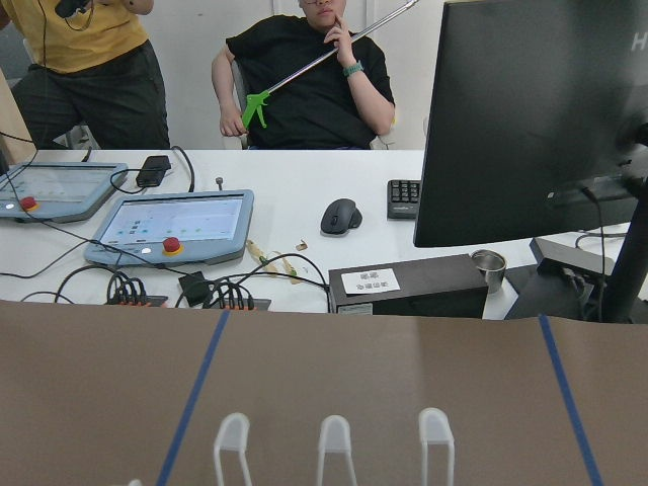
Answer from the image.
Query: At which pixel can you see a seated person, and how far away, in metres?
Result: (314, 76), 1.55 meters
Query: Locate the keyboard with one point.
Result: (405, 197)
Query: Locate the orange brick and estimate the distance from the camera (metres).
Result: There isn't an orange brick in this view.
